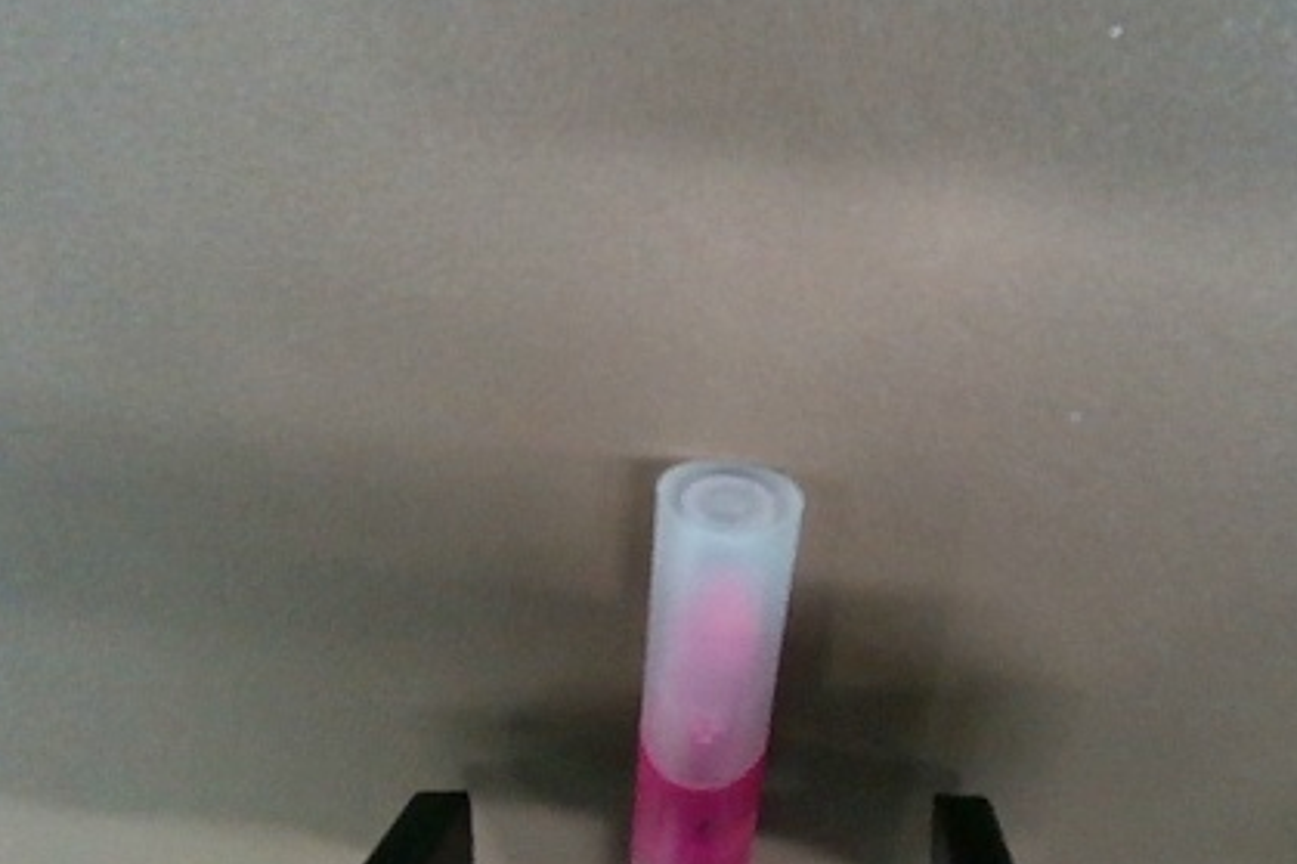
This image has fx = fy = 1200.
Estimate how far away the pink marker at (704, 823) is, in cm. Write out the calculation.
Actual size ≈ 1.5 cm
Edges: (633, 818), (757, 827)
Apparent size = sqrt((757 - 633)^2 + (827 - 818)^2) = 124 px
Depth = focal length * actual size / apparent size = 1200 * 1.5 / 124 = 14.5 cm
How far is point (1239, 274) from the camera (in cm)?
11.1
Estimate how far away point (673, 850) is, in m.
0.141
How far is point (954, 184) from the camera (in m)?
0.108
